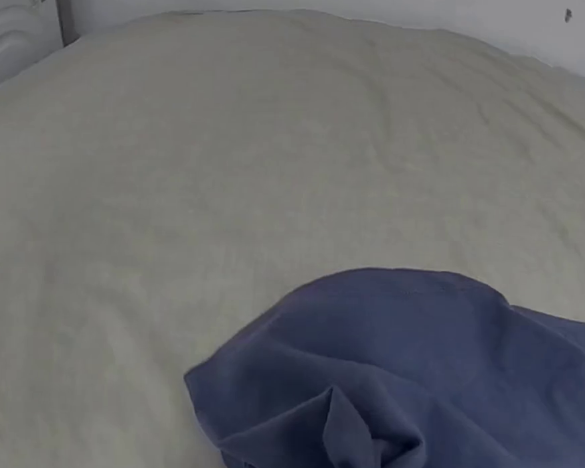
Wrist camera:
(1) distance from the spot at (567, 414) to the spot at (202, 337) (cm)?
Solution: About 20.5 cm apart.
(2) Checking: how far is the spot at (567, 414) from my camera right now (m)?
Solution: Somewhere near 0.142 m.
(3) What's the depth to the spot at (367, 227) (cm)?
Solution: 27.0 cm, roughly.
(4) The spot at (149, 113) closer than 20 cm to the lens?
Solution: No
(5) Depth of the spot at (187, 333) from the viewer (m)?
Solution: 0.207 m or so.
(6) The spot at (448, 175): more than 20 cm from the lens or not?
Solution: Yes
